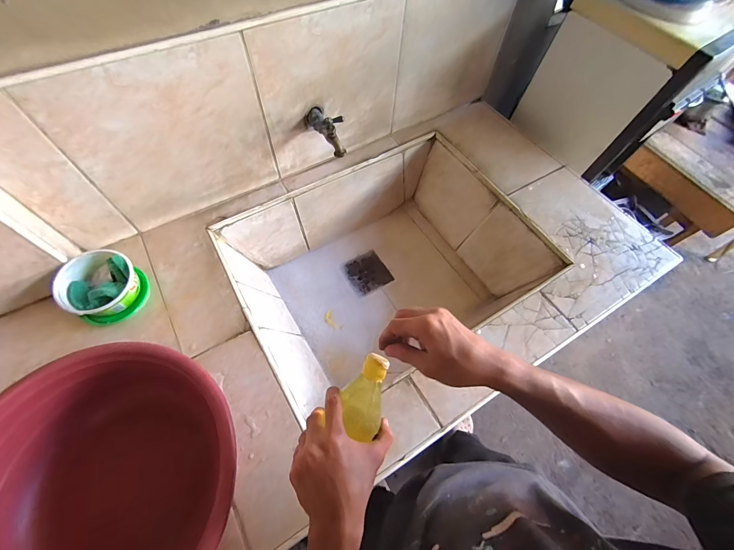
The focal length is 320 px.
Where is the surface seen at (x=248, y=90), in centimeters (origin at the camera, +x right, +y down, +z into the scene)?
(-20.2, -31.3, 54.9)

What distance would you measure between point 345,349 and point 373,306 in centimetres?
12.2

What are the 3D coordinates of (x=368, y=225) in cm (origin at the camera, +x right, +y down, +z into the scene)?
(0.4, -13.8, 90.0)

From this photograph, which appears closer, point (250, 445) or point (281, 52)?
point (250, 445)

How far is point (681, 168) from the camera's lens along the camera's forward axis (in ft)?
3.74

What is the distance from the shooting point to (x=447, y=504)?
37.3cm

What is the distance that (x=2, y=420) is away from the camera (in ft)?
1.28

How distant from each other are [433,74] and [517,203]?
36.2cm

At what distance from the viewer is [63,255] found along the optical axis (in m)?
0.55

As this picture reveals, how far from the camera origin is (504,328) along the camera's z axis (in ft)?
1.88

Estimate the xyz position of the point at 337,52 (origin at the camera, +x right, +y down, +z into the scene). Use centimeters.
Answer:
(-5.5, -40.5, 58.8)

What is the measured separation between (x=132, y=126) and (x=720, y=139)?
1.89m

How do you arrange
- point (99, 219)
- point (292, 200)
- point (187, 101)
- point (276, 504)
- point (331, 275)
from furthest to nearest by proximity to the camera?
point (331, 275) > point (292, 200) > point (99, 219) > point (187, 101) > point (276, 504)

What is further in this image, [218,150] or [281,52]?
[218,150]

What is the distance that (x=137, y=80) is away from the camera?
1.494 feet

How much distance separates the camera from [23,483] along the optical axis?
0.41 meters

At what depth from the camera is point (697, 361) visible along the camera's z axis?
1591 millimetres

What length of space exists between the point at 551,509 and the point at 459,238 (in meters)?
0.61

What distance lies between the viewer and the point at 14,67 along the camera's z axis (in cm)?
39.2

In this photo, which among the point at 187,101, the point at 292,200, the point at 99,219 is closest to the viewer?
the point at 187,101

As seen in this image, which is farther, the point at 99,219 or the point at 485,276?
the point at 485,276

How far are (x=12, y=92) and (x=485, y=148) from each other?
852mm

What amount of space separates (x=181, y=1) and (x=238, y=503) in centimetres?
67.6
